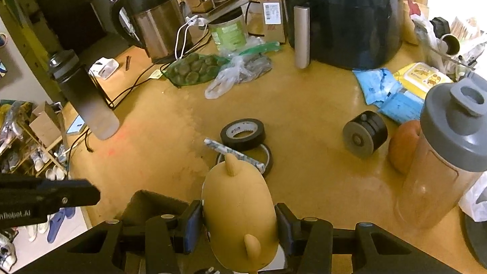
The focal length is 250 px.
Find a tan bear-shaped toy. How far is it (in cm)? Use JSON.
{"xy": [239, 216], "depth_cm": 10.7}
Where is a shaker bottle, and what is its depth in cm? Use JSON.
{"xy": [454, 156], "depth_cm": 14.1}
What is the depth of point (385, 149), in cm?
34.6
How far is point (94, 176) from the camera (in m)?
0.471
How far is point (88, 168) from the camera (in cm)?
49.4
